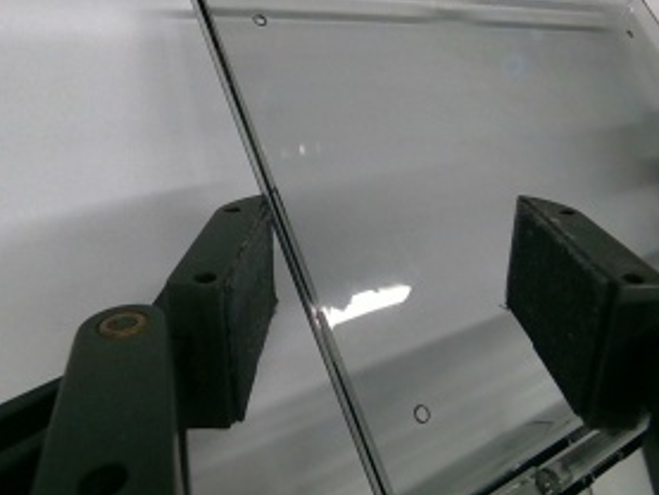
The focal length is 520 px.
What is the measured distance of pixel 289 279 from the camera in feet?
0.378

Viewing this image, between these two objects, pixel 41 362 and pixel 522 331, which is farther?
pixel 522 331

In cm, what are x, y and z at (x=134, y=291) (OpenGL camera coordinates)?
(-4.0, -0.9, -10.8)

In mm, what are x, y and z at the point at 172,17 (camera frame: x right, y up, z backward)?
(-37, 54, -123)

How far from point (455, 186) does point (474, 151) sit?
16 mm

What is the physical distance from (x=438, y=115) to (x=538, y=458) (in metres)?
0.103

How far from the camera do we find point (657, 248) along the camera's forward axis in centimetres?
19.5

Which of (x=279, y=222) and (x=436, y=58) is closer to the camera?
(x=279, y=222)

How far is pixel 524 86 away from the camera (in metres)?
0.178

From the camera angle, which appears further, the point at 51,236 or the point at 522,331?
the point at 522,331

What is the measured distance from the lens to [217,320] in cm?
7.2

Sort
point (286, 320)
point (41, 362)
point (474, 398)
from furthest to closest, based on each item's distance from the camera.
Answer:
point (474, 398), point (286, 320), point (41, 362)

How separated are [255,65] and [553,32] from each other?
4.98 inches

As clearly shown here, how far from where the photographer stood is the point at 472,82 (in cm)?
16.6

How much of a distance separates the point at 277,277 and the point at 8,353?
5.1 cm

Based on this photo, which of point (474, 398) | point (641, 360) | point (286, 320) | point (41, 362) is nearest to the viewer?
point (641, 360)

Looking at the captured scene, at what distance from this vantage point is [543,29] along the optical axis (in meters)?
0.189

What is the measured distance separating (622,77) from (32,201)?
0.218 meters

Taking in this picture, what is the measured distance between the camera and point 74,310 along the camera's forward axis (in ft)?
0.337

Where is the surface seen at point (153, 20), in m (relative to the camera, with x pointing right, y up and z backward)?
(-0.041, 0.053, -0.120)

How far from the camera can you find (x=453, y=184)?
15.3 cm

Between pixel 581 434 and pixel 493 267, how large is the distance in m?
0.057

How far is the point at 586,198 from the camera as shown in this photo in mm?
181
